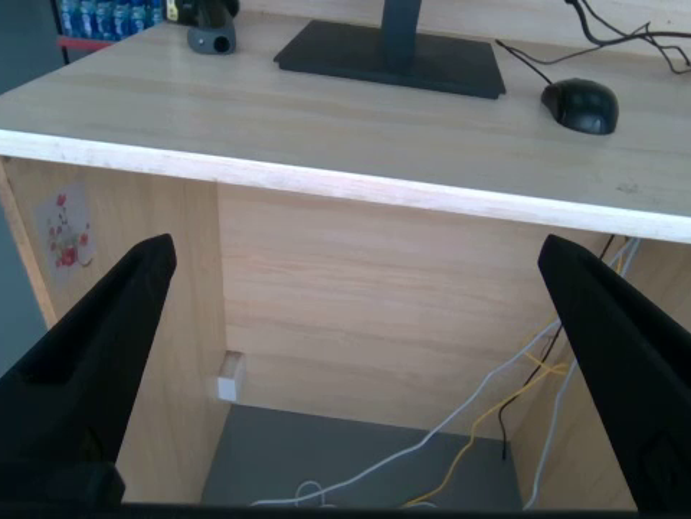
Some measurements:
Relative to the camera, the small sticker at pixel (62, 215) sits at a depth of 0.44 metres.
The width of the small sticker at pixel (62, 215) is 0.05 metres.
